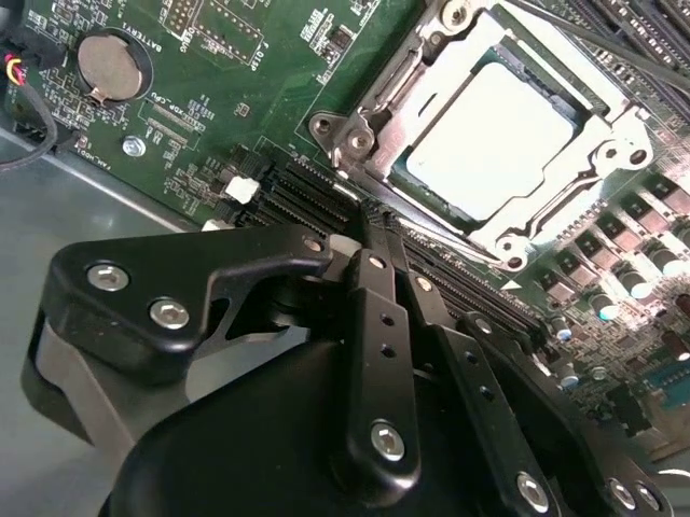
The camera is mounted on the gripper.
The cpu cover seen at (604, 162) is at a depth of 5.6in.
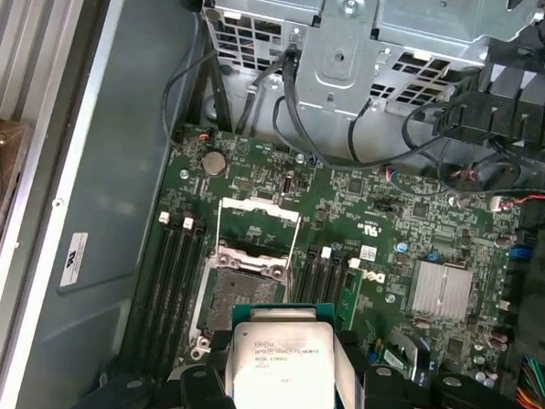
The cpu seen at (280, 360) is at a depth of 6.0in.
